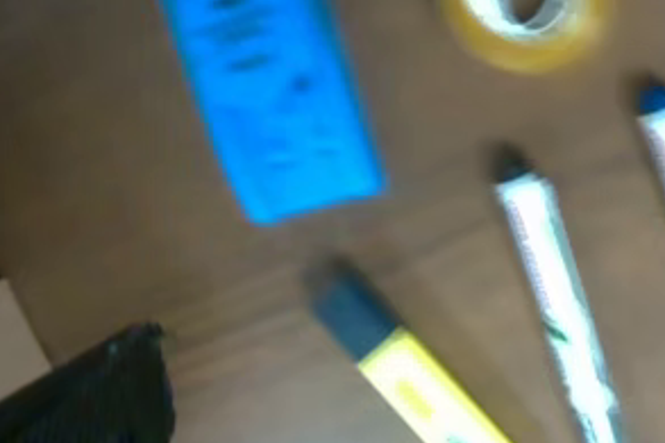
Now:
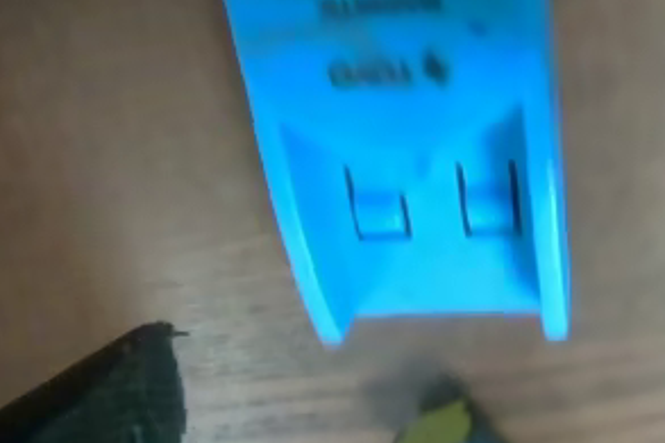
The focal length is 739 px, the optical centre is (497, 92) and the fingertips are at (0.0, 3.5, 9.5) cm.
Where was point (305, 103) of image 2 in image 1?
[220, 84]
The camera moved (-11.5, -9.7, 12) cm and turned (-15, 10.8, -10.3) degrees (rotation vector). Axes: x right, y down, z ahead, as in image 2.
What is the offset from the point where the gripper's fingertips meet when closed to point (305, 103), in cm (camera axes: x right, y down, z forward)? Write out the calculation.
Match in image 1: (220, 84)
Lens distortion: small
Without the rotation = (220, 84) rotated by (15, -10.8, 10.3) degrees = (53, -197)
Shift in y = -197 - 103 = -300 px
Pixels from centre = -197 - 92 = -289 px
Depth = (focal length * move down - pixels from centre * move ahead) / shift = (739 * (-9.7) - (-289) * 12) / (-300) = (-7168.3 - (-3468)) / (-300) = -3700.3 / (-300) = 12.3 cm
Right of the camera = (x - centre x) * depth / focal length = (305 - 497) * 12.3 / 739 = -3.2 cm
Down from the camera = (y - centre y) * depth / focal length = (103 - 92) * 12.3 / 739 = 0.2 cm
From the fingertips = (right, down, depth) - fingertips = (-3.2, 0.2, 12.3) - (0.0, 3.5, 9.5) = (-3.2, -3.3, 2.8) cm
Between the fingers? no
